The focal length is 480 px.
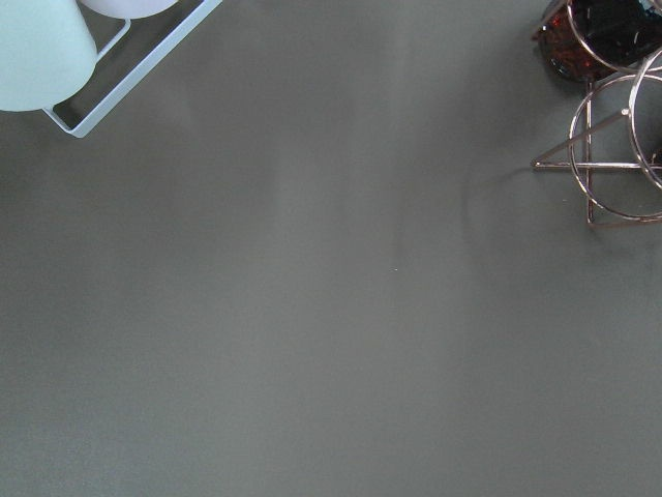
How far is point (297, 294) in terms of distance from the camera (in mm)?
344

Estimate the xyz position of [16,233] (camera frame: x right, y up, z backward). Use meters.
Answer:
(-0.226, 0.013, -0.343)

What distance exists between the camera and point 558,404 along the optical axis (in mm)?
343

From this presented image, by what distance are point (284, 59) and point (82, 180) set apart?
0.556 feet

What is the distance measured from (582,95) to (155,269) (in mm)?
333

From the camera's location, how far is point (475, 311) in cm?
34.4

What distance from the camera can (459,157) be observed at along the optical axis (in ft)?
1.136

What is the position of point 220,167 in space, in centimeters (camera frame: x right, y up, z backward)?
(-7.9, 6.0, -34.5)

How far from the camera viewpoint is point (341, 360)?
0.343 m

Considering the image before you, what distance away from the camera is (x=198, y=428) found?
34.1 centimetres

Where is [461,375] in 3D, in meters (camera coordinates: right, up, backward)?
(0.093, -0.088, -0.343)

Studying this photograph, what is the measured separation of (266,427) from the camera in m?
0.341

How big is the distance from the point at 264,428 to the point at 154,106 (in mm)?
243

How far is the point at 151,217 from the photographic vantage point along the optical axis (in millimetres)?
344

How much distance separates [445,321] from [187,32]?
279 millimetres

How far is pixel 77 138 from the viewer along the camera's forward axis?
0.345 metres

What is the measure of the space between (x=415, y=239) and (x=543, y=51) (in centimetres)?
16.5

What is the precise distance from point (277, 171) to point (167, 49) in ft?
0.391
